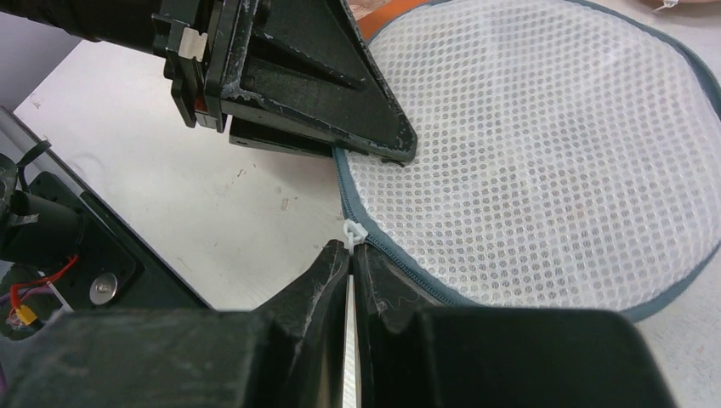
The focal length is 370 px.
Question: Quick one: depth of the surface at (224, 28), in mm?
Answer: 118mm

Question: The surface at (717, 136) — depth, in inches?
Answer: 5.5in

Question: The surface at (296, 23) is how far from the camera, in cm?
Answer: 13.9cm

